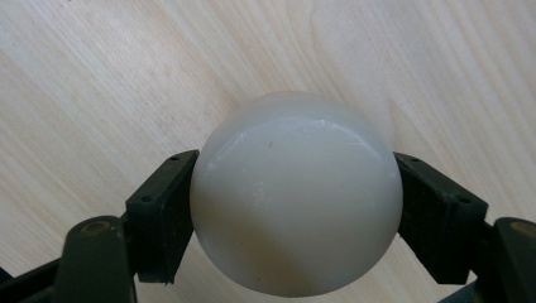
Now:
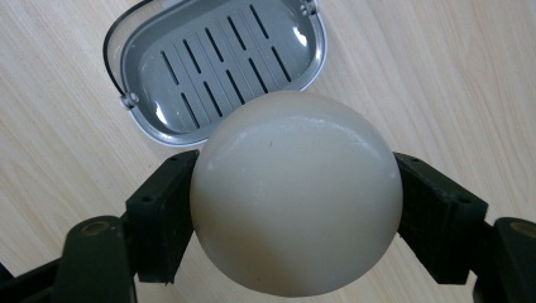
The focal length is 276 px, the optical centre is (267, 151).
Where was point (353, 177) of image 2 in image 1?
moved
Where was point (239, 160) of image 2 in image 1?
moved
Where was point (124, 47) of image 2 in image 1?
out of view
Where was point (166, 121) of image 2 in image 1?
out of view
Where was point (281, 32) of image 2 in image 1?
out of view
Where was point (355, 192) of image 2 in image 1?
moved
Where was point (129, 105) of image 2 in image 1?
out of view
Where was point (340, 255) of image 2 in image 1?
moved
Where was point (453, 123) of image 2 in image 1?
out of view
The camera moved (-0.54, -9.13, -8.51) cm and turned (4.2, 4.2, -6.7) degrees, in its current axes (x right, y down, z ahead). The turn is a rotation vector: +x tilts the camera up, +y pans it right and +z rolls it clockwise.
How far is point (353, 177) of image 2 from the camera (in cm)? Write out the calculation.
In image 1: it moved, so can't triangulate
Estimated depth ≈ 7.5 cm
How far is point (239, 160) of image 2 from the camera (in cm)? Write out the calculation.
In image 1: it moved, so can't triangulate
Estimated depth ≈ 7.4 cm
